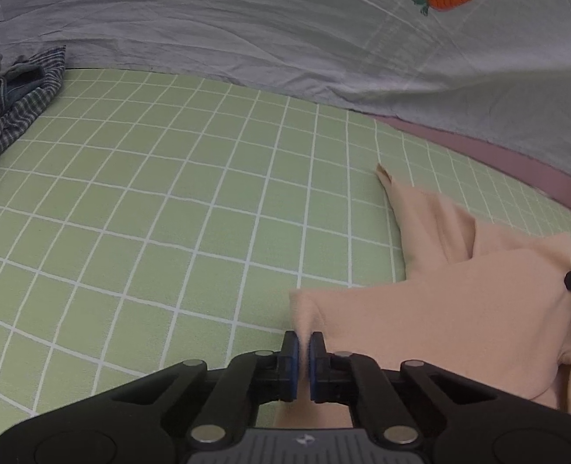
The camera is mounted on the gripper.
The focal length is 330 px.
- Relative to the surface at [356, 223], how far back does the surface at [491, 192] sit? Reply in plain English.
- Approximately 4.2 inches.
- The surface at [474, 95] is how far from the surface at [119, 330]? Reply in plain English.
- I get 19.1 inches.
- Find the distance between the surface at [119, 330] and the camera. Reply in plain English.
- It's roughly 6.8 inches from the lens.
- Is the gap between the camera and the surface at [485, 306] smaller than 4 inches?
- nope
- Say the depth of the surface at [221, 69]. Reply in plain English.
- Looks like 15.4 inches.
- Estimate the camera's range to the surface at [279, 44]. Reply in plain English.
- About 14.7 inches from the camera.
